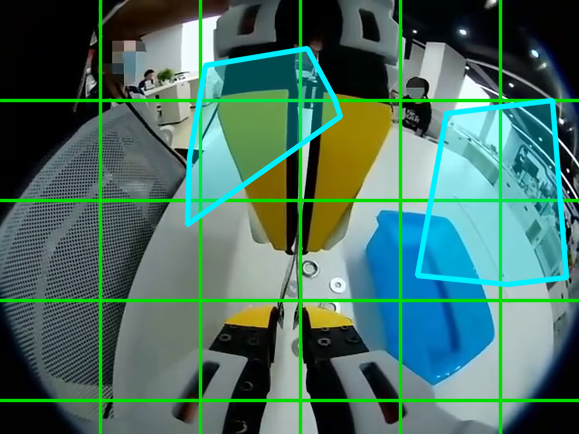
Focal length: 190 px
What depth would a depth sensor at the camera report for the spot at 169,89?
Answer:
209.2 cm
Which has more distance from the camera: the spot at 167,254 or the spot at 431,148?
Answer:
the spot at 431,148
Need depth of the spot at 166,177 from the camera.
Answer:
23.5 cm
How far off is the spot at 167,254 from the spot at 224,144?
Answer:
26.8 cm
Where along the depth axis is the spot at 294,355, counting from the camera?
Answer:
12.6 cm
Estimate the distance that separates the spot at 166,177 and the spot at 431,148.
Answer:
84.3 cm
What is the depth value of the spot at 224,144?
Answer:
35.7 cm
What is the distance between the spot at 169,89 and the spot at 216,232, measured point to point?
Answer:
344.3 cm
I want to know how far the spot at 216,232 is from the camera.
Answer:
20.2 cm
